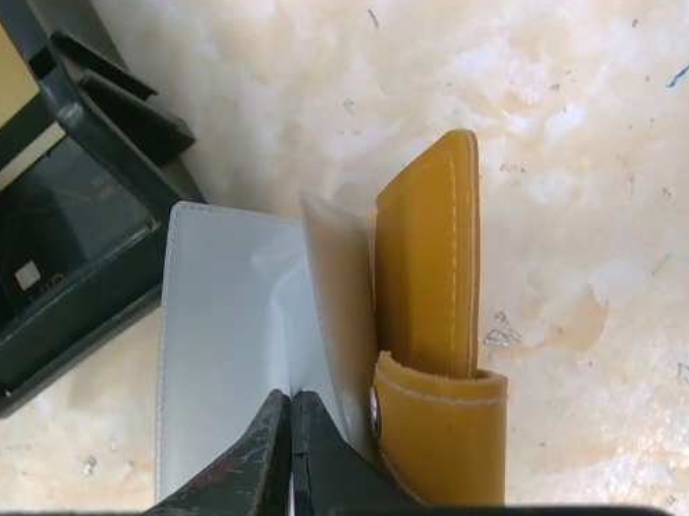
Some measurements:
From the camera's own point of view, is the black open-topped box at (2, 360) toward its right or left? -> Left
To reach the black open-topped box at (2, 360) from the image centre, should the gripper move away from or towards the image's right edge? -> Away from
